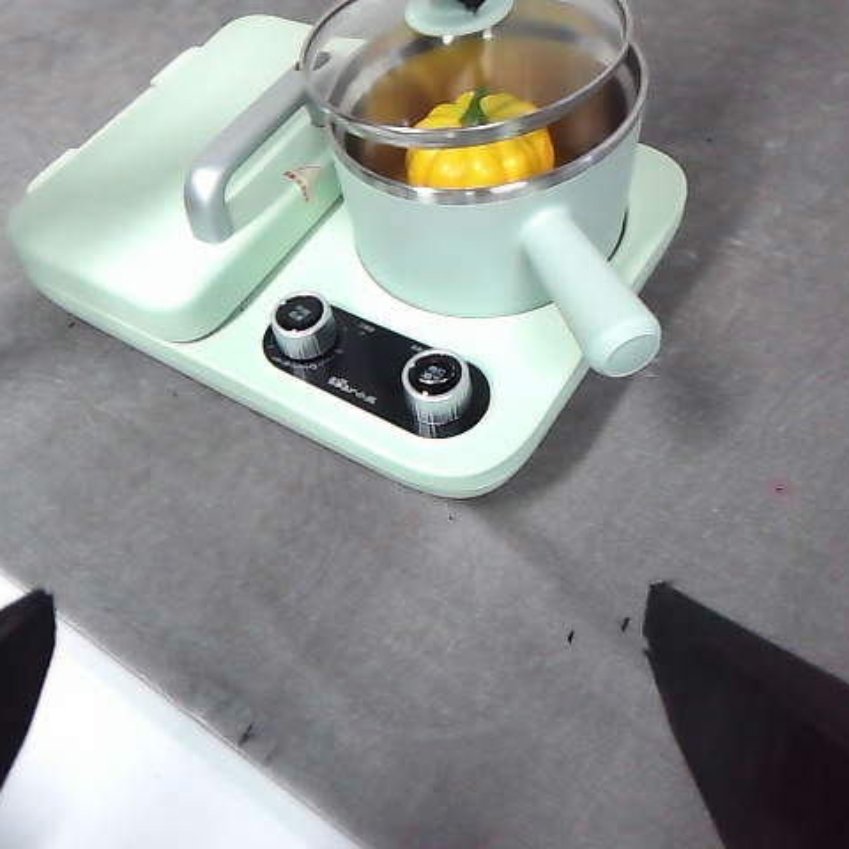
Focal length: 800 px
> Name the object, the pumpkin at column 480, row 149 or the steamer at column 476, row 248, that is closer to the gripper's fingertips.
steamer
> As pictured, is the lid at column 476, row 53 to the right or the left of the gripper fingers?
right
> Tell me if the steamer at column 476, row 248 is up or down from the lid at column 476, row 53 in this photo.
down
